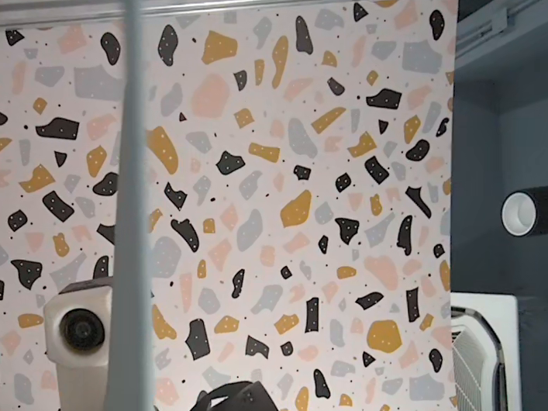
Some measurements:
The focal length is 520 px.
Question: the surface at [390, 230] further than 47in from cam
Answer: no

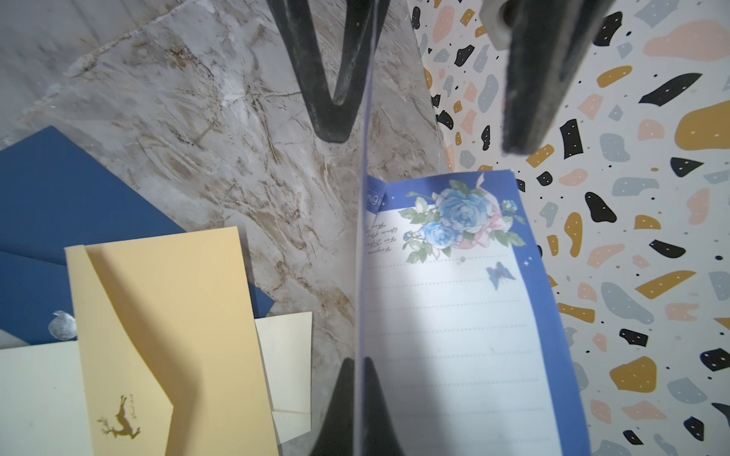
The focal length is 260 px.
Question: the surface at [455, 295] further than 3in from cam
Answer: yes

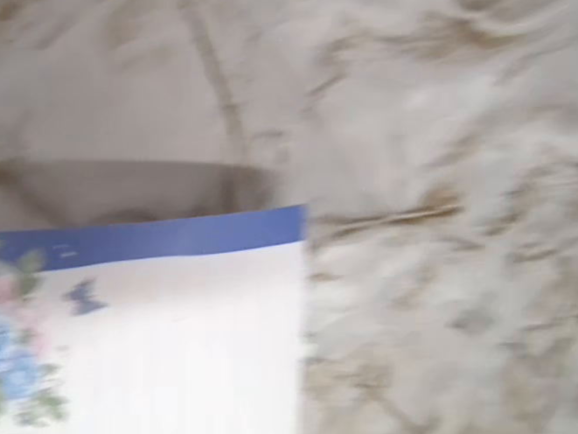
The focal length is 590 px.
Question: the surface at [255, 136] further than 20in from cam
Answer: no

